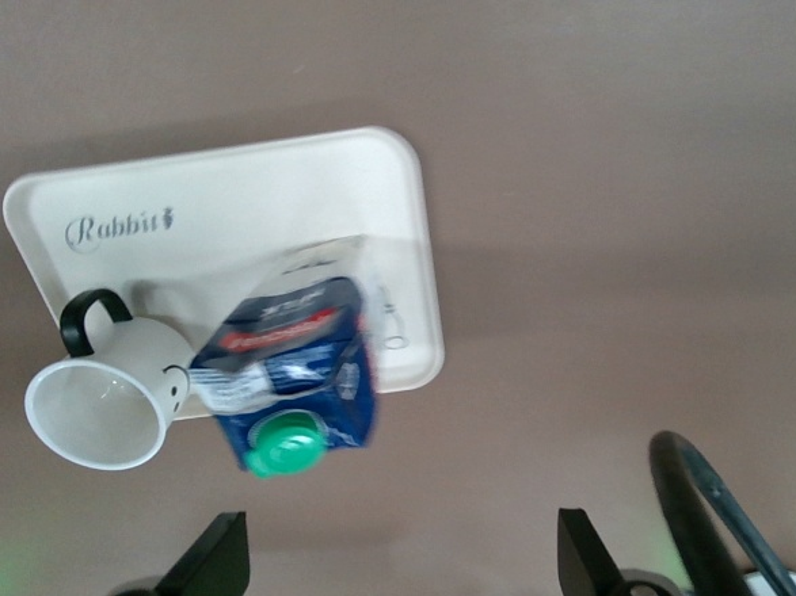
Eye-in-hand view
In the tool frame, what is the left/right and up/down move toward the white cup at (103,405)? 10.2 inches left, then 1.4 inches down
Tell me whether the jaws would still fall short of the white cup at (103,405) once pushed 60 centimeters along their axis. No
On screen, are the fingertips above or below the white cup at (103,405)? Below
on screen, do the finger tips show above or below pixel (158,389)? Below
